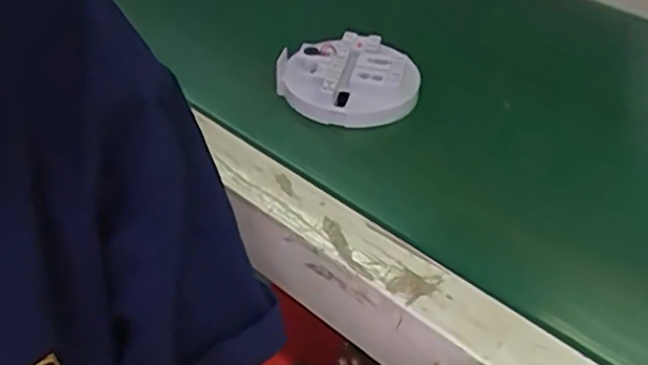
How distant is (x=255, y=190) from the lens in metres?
0.42

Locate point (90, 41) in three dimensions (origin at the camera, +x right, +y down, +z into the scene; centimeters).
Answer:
(-7.9, -4.8, 22.9)

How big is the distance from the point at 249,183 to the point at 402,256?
0.359ft

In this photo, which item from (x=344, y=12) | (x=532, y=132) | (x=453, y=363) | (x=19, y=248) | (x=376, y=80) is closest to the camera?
(x=19, y=248)

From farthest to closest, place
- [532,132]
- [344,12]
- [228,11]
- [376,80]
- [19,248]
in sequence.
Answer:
[532,132] → [228,11] → [344,12] → [376,80] → [19,248]

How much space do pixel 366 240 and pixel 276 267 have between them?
2.64 inches

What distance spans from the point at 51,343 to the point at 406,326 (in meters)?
0.18

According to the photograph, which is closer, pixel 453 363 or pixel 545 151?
pixel 453 363

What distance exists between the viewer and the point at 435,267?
36.9 centimetres

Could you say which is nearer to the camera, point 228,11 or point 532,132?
point 228,11

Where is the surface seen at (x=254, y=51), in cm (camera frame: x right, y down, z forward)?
(-6.3, -11.9, 61.8)

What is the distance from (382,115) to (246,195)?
4.32 inches

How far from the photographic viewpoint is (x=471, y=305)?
0.35m

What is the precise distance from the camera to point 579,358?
330 millimetres

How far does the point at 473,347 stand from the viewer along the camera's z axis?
331 mm

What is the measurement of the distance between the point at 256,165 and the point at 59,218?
21.3 cm

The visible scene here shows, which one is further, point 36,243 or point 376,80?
point 376,80

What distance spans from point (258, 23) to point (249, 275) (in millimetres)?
310

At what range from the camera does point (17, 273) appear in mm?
222

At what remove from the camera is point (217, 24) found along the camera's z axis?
2.108 feet

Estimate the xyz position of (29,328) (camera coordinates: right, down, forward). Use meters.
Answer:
(-0.099, 0.049, 0.229)

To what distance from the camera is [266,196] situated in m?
0.41

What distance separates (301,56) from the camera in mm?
518
